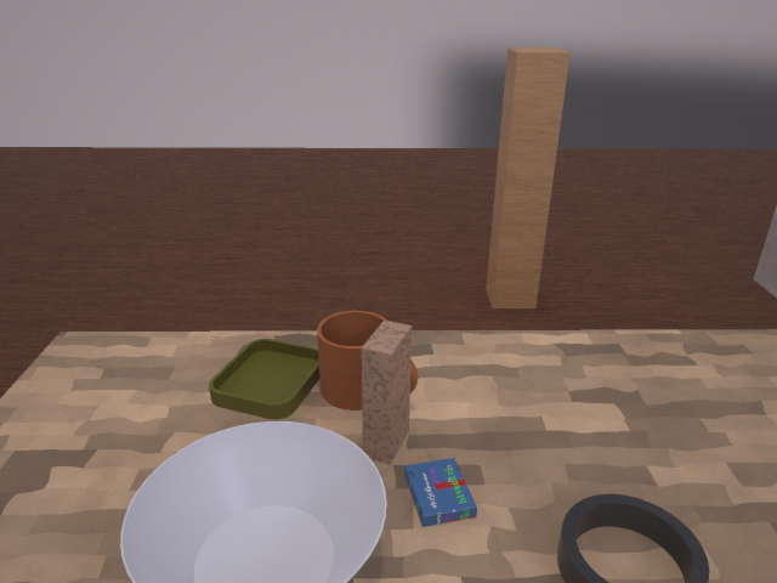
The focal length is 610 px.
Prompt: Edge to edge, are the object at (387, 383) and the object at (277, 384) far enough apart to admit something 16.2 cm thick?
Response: no

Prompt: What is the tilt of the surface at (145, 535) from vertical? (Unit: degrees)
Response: 33

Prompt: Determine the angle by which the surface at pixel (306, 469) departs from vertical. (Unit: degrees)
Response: 36

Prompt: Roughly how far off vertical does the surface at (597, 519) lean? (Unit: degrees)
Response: 0

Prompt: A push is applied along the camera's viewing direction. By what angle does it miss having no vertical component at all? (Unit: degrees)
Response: 27

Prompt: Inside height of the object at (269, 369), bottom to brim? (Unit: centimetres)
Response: 1.3

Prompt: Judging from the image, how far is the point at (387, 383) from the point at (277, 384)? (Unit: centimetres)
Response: 17.5

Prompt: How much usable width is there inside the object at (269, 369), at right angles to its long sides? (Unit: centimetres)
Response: 8.2

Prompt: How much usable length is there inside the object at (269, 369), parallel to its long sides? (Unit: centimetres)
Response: 9.6

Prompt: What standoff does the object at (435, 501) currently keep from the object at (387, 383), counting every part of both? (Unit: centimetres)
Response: 1.6

